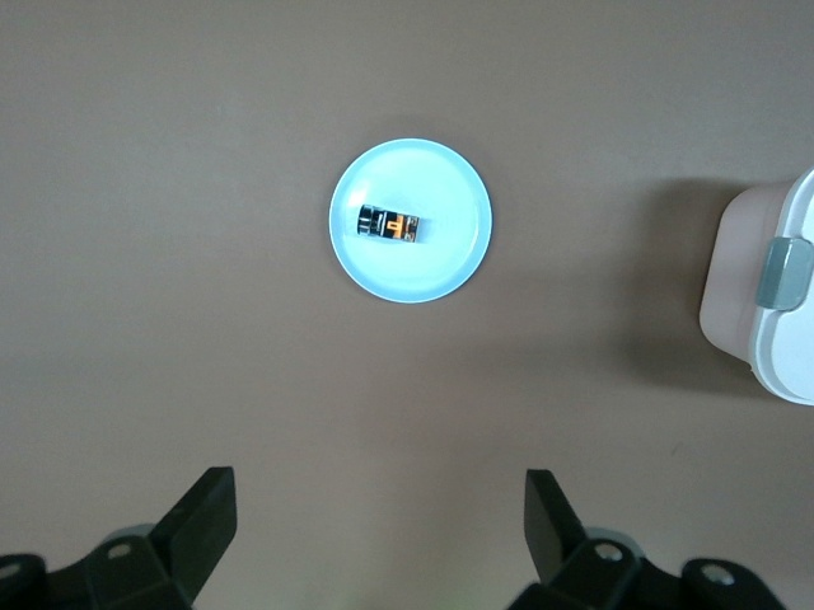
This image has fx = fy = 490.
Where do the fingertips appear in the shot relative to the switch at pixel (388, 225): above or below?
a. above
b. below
b
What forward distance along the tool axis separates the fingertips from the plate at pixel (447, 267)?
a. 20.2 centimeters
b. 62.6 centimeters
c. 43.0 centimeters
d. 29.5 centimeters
c
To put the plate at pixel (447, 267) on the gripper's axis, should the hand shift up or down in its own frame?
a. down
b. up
b
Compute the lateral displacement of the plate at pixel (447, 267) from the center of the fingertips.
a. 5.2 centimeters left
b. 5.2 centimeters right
b
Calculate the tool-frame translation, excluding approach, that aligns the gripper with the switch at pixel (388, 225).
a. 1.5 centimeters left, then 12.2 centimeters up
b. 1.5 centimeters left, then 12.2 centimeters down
a
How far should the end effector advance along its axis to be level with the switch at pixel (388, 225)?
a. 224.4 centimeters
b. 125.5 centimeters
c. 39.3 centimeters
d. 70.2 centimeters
c
